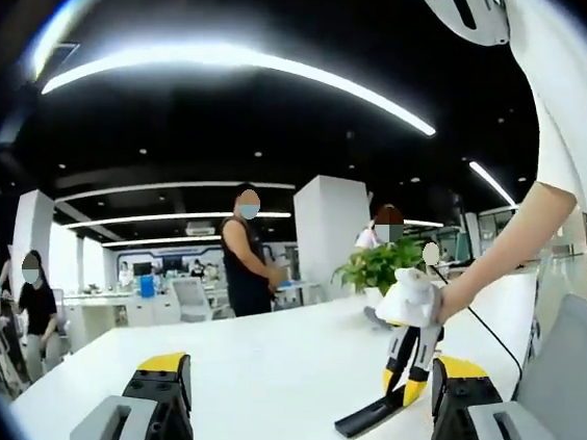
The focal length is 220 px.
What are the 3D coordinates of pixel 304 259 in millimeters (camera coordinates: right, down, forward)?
(182, 664, 3650)

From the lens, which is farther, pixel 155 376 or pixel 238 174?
pixel 238 174

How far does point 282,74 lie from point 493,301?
7.259 ft

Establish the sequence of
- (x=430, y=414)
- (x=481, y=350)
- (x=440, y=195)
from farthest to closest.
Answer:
(x=440, y=195) → (x=481, y=350) → (x=430, y=414)

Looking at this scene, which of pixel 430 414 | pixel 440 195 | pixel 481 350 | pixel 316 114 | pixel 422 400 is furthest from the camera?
pixel 440 195

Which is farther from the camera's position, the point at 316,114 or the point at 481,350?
the point at 316,114

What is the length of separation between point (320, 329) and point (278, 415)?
50.6 centimetres

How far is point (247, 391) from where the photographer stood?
1.076 ft

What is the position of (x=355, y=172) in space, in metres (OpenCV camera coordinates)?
(1.014, -0.818, 3.522)

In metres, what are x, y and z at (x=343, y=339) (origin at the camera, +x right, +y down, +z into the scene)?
(0.150, 0.361, 0.584)

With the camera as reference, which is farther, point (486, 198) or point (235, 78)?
point (486, 198)

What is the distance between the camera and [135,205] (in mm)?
3429

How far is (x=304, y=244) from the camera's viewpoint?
3687 mm

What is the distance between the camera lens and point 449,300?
236mm

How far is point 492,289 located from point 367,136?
245.7cm

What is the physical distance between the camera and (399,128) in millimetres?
2484

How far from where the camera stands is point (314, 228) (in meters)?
3.418

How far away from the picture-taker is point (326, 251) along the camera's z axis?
10.194ft

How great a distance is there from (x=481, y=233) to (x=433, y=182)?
8.835 feet

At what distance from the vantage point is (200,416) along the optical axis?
0.755 ft

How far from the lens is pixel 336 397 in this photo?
27.9cm

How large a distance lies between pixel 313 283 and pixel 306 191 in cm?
155.1

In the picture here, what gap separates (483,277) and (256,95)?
2240 millimetres
